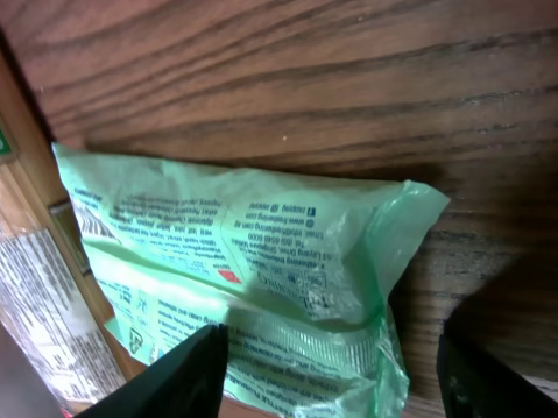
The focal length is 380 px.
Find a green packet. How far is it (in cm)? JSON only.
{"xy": [245, 262], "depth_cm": 8.9}
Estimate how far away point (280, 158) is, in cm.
9.7
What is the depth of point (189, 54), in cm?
9.7
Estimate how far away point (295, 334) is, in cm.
8.8
